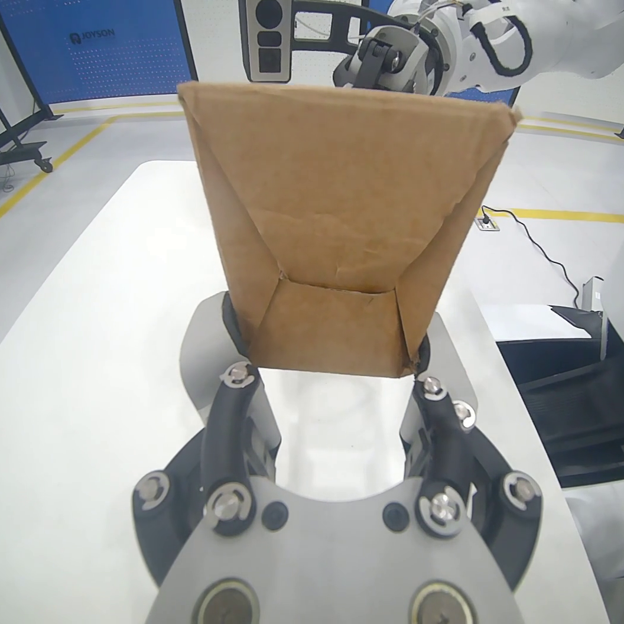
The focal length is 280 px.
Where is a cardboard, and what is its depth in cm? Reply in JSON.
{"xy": [344, 200], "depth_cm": 7.8}
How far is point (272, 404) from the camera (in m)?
0.282
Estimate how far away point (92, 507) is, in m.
0.212
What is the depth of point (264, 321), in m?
0.109
